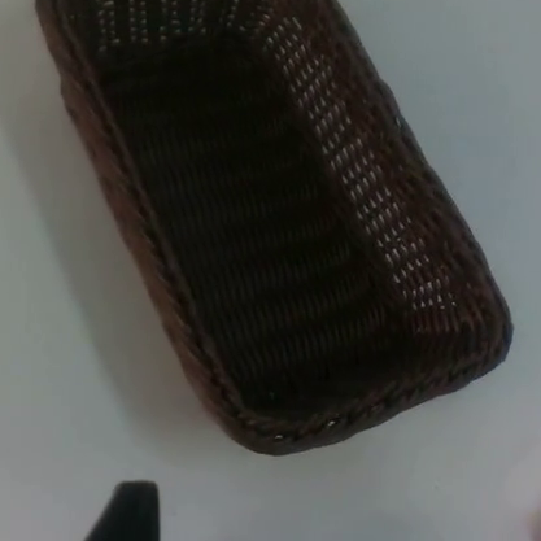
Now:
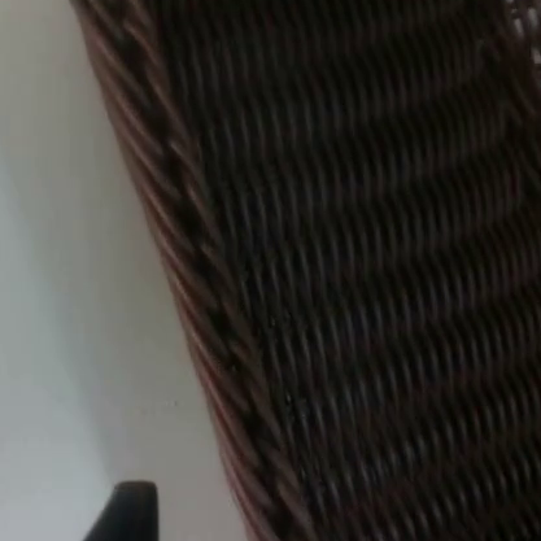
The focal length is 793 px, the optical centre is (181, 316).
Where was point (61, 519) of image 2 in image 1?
[67, 351]
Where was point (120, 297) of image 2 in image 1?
[92, 241]
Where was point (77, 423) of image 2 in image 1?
[72, 302]
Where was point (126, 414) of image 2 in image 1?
[100, 299]
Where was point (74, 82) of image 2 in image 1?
[60, 139]
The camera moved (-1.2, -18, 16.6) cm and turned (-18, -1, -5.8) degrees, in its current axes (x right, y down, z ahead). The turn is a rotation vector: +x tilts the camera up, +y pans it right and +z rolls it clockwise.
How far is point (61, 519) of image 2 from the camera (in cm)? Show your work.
In image 1: (67, 351)
Lens distortion: small
Corrected for the turn = (67, 351) rotated by (18, 1, 5.8) degrees = (87, 85)
Shift in y = 85 - 519 = -434 px
Pixels from centre = 85 - 316 = -231 px
Depth = (focal length * move down - pixels from centre * move ahead) / shift = (793 * (-18) - (-231) * 16.6) / (-434) = (-14274 - (-3834.6)) / (-434) = -10439.4 / (-434) = 24.1 cm
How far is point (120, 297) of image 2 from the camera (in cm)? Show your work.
In image 1: (92, 241)
Lens distortion: small
Corrected for the turn = (92, 241) rotated by (18, 1, 5.8) degrees = (121, -35)
Shift in y = -35 - 297 = -332 px
Pixels from centre = -35 - 316 = -351 px
Depth = (focal length * move down - pixels from centre * move ahead) / shift = (793 * (-18) - (-351) * 16.6) / (-332) = (-14274 - (-5826.6)) / (-332) = -8447.4 / (-332) = 25.4 cm
